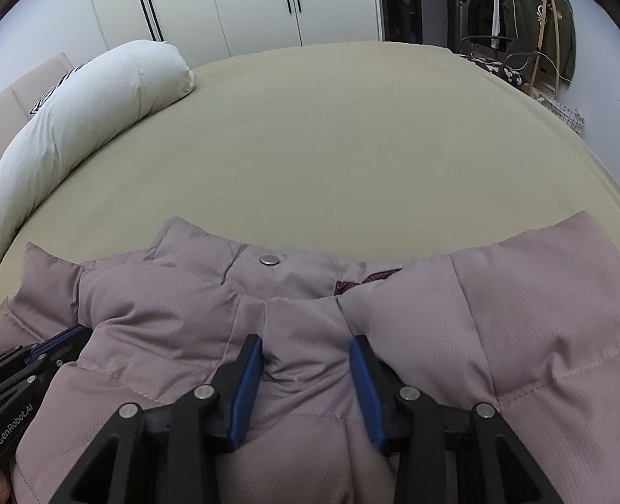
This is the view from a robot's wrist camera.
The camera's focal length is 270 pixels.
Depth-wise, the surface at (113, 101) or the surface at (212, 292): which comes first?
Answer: Depth-wise, of the surface at (113, 101) and the surface at (212, 292), the nearer is the surface at (212, 292).
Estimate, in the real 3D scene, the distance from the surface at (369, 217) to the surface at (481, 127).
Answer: The estimated distance from the surface at (481, 127) to the surface at (369, 217) is 249 mm.
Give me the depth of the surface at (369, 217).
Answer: The surface at (369, 217) has a depth from the camera of 196 mm.
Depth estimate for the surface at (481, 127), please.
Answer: The surface at (481, 127) has a depth from the camera of 274 mm.
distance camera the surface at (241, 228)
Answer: The surface at (241, 228) is at a depth of 213 mm.
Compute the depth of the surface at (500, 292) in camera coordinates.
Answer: The photo places the surface at (500, 292) at a depth of 95 mm.
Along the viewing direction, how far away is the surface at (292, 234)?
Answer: The photo places the surface at (292, 234) at a depth of 199 mm.
